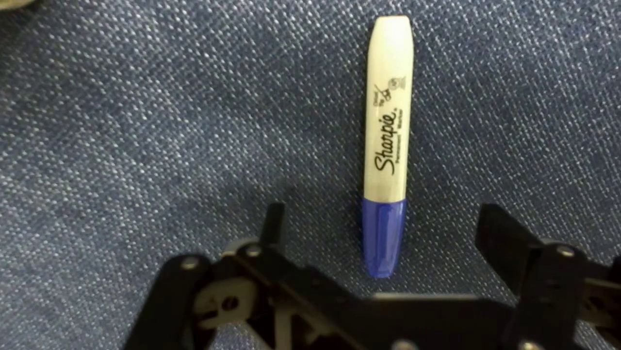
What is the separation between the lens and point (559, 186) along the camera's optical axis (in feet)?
0.621

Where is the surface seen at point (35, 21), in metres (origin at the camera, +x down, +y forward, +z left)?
(-0.071, 0.165, 0.128)

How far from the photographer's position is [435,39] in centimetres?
16.1

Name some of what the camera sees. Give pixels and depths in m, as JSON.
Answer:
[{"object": "marker", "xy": [386, 140], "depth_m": 0.169}]

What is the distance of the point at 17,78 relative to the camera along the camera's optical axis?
17.6cm

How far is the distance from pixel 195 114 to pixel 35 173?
0.100 meters

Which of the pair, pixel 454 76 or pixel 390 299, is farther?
pixel 454 76

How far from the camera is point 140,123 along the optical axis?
0.601 ft

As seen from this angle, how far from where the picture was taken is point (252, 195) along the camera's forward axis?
7.80 inches

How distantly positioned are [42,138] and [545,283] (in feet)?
0.754

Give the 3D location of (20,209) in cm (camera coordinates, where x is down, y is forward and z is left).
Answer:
(2.0, 20.8, 17.1)

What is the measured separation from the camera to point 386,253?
7.69 inches

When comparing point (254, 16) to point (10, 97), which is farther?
point (10, 97)

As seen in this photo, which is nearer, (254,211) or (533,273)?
(533,273)

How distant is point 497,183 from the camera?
0.190 meters

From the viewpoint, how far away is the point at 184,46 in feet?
0.547

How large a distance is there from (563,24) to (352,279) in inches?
6.64

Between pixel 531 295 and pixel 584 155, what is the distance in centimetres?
13.2
